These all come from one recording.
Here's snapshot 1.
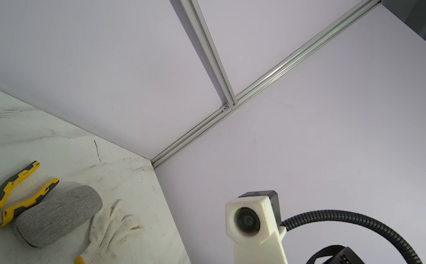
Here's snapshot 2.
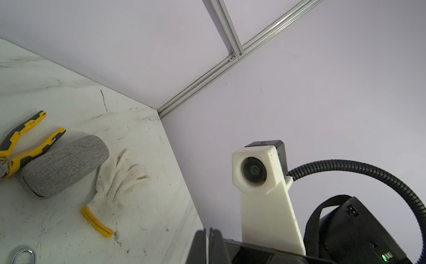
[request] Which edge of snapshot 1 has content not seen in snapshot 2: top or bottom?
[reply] Top.
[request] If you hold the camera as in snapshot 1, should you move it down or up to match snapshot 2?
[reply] Down.
